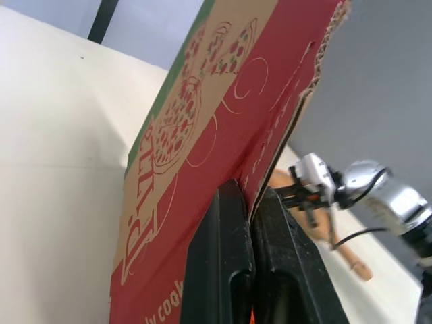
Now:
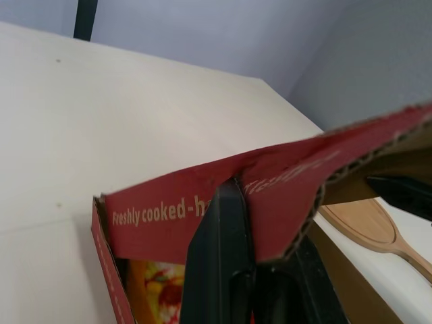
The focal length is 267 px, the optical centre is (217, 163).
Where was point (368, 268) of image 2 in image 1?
hidden
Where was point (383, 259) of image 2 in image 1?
hidden
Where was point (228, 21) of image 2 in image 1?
hidden
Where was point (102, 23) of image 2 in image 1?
[114, 31]
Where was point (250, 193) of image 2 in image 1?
on the gripper
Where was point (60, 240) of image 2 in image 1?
[87, 182]
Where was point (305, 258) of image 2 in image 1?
on the gripper
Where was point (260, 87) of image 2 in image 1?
hidden
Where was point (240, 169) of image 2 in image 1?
on the gripper
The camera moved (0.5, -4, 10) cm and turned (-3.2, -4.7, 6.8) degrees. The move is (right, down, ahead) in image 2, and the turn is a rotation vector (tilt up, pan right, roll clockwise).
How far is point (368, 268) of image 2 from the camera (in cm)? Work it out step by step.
In image 1: hidden, so can't triangulate
Estimated depth ≈ 36.0 cm
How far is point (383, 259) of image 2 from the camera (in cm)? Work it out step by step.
In image 1: hidden, so can't triangulate
Estimated depth ≈ 39.1 cm
